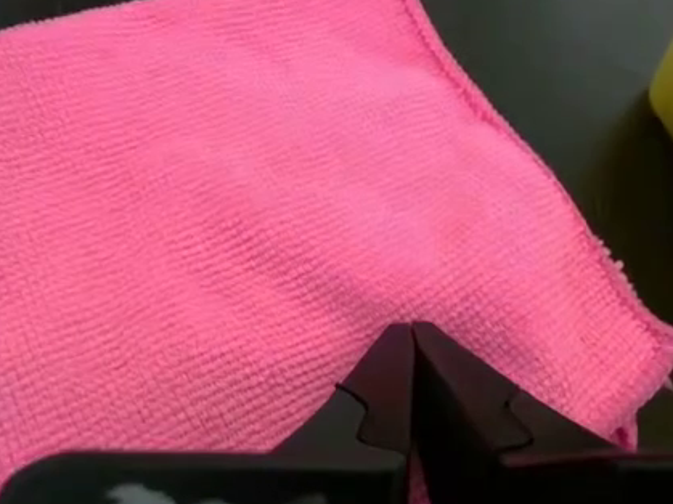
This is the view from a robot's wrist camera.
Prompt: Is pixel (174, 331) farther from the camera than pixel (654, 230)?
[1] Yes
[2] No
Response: [2]

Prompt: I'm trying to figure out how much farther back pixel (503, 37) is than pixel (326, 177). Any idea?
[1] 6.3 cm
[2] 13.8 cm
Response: [1]

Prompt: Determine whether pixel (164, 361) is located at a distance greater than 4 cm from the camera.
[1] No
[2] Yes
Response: [2]

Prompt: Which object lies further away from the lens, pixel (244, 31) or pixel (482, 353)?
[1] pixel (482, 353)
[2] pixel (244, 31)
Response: [2]

